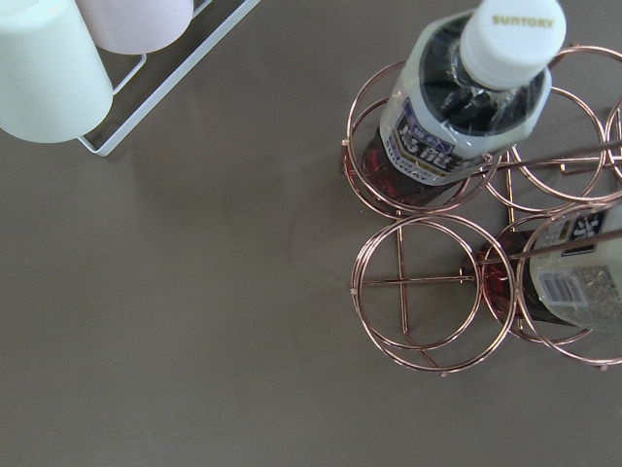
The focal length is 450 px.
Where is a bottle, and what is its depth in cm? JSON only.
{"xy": [471, 89], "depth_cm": 17.4}
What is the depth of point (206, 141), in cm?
37.1
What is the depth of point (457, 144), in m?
0.19
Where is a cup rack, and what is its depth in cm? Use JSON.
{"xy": [489, 326], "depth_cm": 35.7}
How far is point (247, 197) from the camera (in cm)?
36.9
